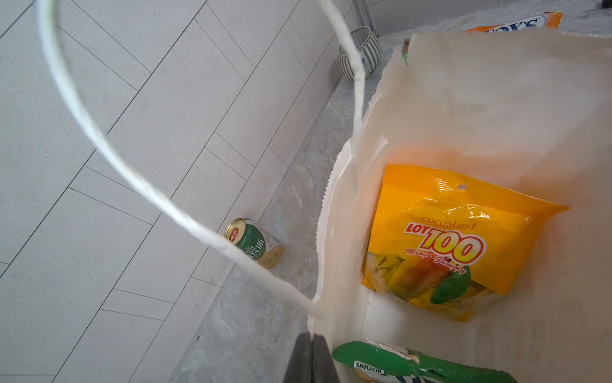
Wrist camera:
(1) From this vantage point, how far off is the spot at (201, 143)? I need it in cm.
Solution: approximately 49 cm
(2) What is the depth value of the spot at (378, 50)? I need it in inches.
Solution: approximately 24 in
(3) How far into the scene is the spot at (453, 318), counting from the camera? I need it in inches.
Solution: approximately 10 in
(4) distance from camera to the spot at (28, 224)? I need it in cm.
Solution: approximately 34 cm
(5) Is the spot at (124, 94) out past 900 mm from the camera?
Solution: no
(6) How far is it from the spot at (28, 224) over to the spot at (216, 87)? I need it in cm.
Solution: approximately 36 cm
